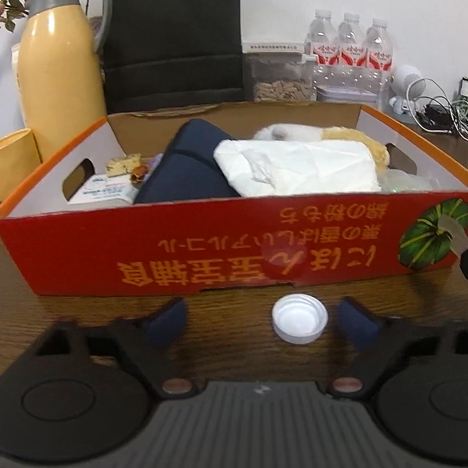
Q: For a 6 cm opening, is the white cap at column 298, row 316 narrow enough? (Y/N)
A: Y
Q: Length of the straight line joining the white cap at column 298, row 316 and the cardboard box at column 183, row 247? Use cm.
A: 7.1 cm
